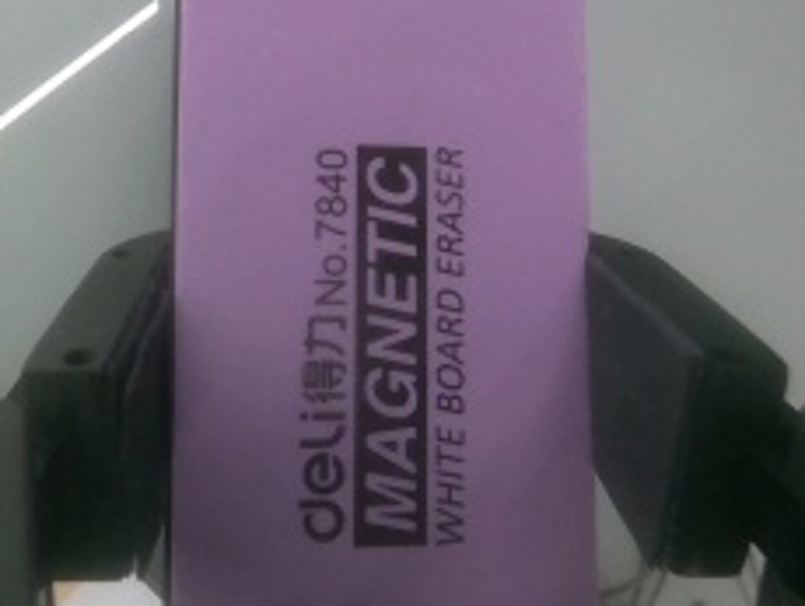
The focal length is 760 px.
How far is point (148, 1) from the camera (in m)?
0.117
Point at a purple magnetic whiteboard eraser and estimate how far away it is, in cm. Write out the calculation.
Pixel: (379, 257)
Edge pixels: (176, 274), (582, 274)
Size in the image = 582 − 176 = 406 px
Physical size ≈ 4.6 cm
Depth = focal length × physical size ÷ size in the image = 760 × 4.6 ÷ 406 = 8.6 cm
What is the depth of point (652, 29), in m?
0.155
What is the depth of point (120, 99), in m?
0.114
